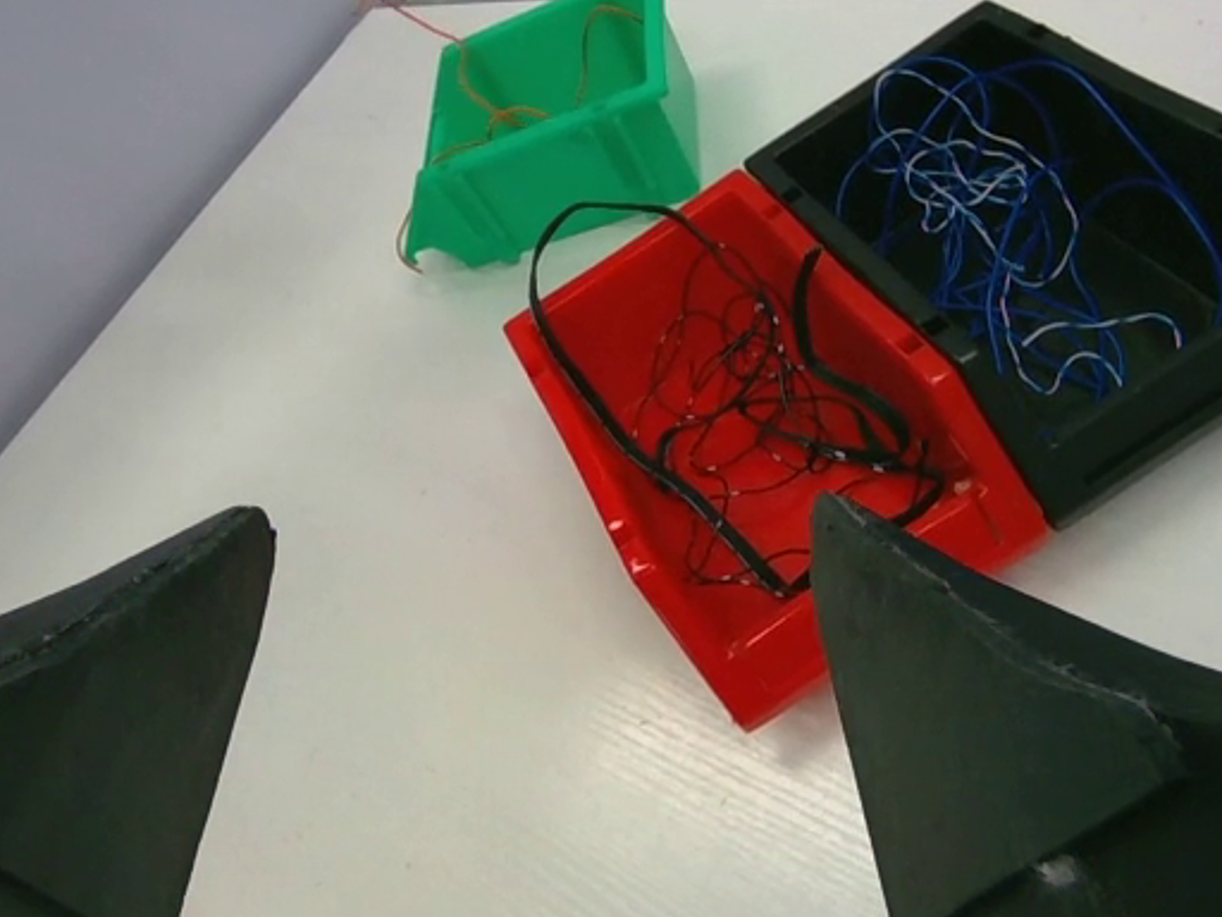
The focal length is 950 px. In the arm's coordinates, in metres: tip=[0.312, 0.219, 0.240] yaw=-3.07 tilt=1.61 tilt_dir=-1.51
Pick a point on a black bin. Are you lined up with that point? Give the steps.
Black bin: pixel (1077, 442)
Going straight down, the gripper lands at: (856, 879)
Gap right in the picture: about 0.103 m
Gap up in the picture: about 0.103 m
Picture right, in the arm's axes = (cos(yaw), sin(yaw)) = (cos(-3.07), sin(-3.07)) = (-0.997, -0.072)
Picture up, in the arm's axes = (-sin(yaw), cos(yaw)) = (0.072, -0.997)
Move = gap right * picture right + gap up * picture up = 0.103 * (-0.997, -0.072) + 0.103 * (0.072, -0.997) = (-0.095, -0.110) m
New position = tip + move = (0.312, 0.219) + (-0.095, -0.110) = (0.217, 0.109) m
Length of the move = sqrt((-0.095)^2 + (-0.110)^2) = 0.145 m
Lined up (within 0.02 m)? 0.145 >= 0.02, so no
